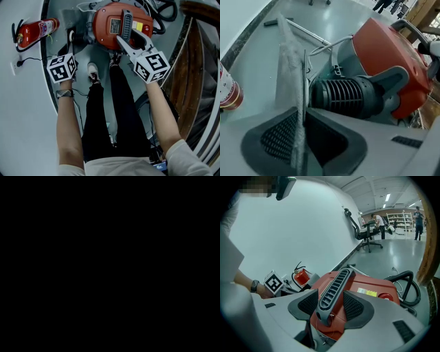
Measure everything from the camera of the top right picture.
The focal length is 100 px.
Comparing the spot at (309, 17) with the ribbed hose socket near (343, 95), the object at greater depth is the spot at (309, 17).
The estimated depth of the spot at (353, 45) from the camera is 198 mm.
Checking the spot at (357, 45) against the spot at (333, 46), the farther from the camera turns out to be the spot at (333, 46).
